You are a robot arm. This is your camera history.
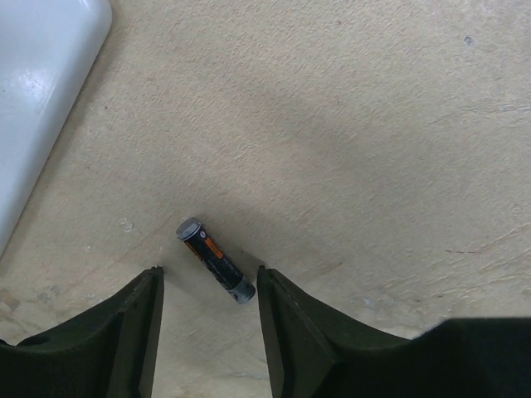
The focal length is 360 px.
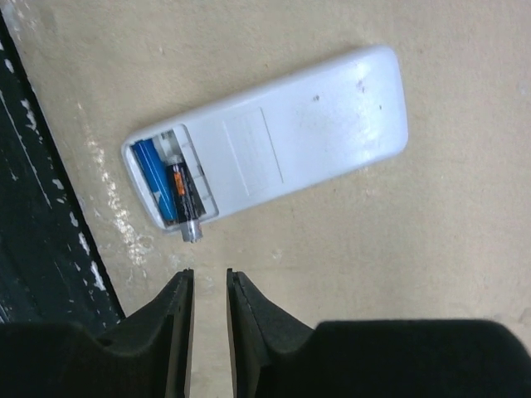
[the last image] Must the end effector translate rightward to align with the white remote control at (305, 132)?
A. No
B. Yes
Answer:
B
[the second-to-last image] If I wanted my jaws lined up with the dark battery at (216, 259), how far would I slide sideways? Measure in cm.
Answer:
right by 0.2cm
